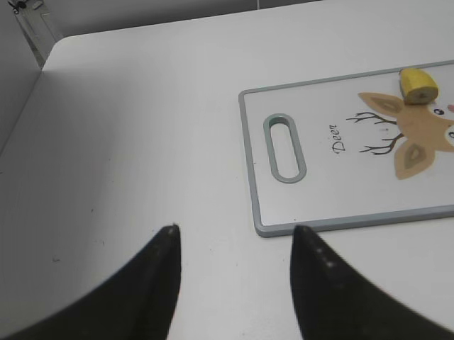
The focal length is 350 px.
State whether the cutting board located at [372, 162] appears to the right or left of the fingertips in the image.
right
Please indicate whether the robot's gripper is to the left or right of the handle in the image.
left
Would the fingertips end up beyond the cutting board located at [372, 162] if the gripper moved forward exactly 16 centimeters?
No
